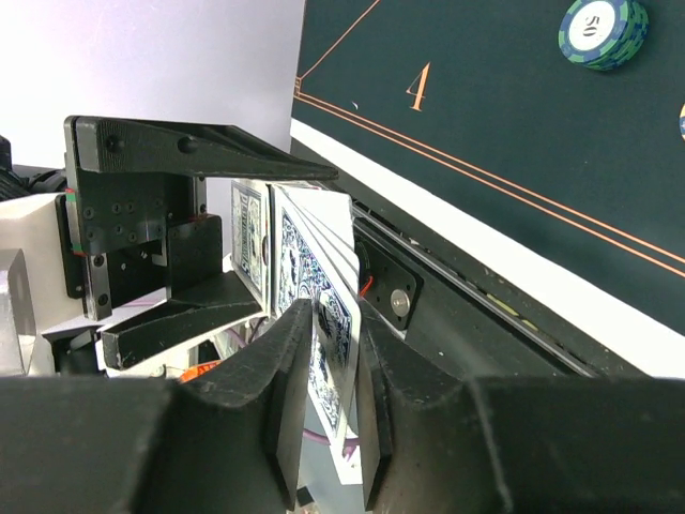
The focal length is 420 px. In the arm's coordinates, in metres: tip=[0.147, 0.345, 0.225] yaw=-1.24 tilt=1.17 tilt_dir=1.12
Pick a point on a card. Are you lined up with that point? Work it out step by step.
Card: at (250, 198)
Spot straight below the gripper: (637, 256)
Offset right in the image ≈ -0.088 m
Offset up in the image ≈ 0.036 m
Image right, in the arm's axes = (cos(yaw), sin(yaw)) = (cos(-1.24), sin(-1.24)) = (0.325, -0.946)
Image up, in the arm's axes = (-sin(yaw), cos(yaw)) = (0.946, 0.325)
Move = offset right × image right + offset up × image up = -0.088 × (0.325, -0.946) + 0.036 × (0.946, 0.325) = (0.005, 0.095) m
Target = tip + move = (0.147, 0.345) + (0.005, 0.095) = (0.152, 0.440) m
Length of the move = √(0.005² + 0.095²) = 0.095 m
Lined up (within 0.02 m)? 0.095 ≥ 0.02, so no
